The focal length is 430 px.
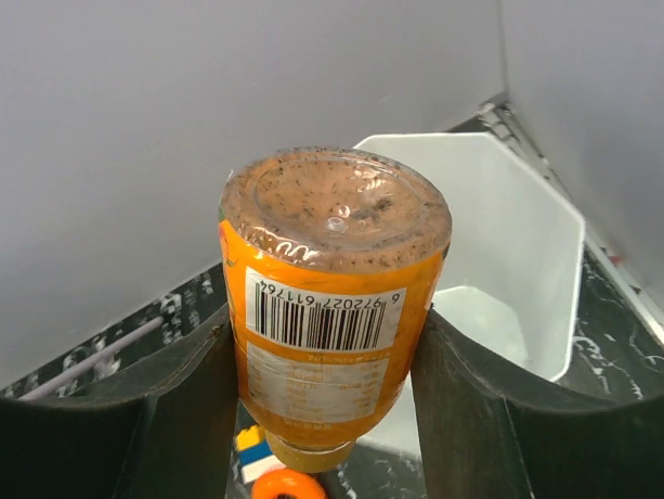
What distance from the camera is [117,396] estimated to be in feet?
0.231

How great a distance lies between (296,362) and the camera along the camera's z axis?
0.325 ft

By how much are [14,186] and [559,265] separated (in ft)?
1.853

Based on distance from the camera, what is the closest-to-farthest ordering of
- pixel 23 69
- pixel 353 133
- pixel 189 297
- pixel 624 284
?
1. pixel 23 69
2. pixel 624 284
3. pixel 353 133
4. pixel 189 297

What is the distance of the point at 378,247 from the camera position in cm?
8.7

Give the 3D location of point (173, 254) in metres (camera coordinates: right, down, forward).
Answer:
(-0.251, 0.008, 0.673)

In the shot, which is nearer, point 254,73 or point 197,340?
point 197,340

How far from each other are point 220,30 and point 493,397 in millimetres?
449

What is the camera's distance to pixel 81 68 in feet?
1.342

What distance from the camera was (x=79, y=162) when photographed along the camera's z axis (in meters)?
0.490

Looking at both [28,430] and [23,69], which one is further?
[23,69]

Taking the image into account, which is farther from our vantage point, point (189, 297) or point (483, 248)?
point (189, 297)

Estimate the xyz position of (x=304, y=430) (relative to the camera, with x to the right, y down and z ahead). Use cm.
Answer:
(-0.7, 5.0, 11.6)

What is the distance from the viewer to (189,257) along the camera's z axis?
69.2cm

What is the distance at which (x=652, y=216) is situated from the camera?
0.393 metres

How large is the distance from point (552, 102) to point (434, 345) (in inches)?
18.74

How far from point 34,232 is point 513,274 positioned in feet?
1.930

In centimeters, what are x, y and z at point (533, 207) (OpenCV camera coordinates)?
(13.7, -2.8, 28.7)

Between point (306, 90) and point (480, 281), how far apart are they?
307mm

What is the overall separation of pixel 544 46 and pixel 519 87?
12.7 cm

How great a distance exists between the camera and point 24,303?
0.654 metres

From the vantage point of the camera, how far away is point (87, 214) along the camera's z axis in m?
0.555

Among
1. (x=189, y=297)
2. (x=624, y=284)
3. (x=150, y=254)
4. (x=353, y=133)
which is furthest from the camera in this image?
(x=189, y=297)
